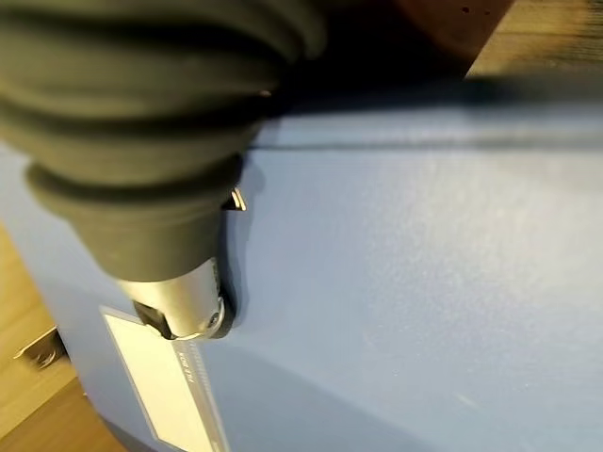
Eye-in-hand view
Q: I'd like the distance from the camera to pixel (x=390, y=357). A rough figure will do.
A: Looks like 71mm.
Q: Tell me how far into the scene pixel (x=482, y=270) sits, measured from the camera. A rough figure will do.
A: Roughly 54mm.
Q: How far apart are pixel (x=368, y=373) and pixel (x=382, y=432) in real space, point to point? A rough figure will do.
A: Straight line: 36mm.
